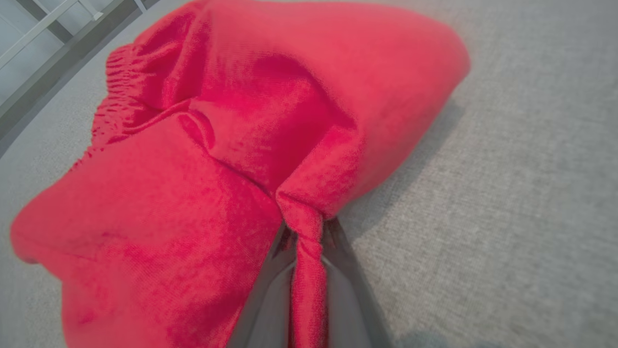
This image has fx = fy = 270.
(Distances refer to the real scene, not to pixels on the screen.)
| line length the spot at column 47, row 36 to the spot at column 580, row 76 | 218 centimeters. |
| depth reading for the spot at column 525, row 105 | 10 centimeters. |
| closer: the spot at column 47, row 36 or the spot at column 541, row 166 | The spot at column 541, row 166. |
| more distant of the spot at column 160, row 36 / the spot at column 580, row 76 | The spot at column 160, row 36. |
